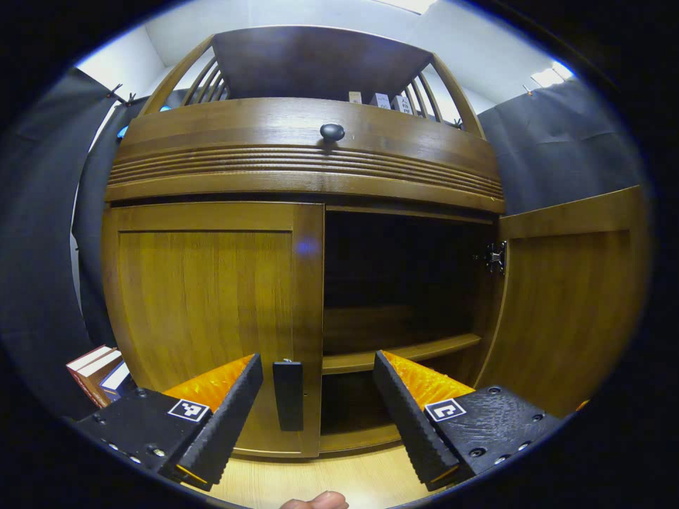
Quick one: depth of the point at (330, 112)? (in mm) 211 mm
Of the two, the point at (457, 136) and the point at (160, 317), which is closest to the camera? The point at (160, 317)
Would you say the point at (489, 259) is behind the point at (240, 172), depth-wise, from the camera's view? Yes
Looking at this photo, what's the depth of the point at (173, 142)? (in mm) 165 mm
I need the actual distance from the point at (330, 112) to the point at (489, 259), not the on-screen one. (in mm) 308 mm
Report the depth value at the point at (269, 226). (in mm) 203 mm
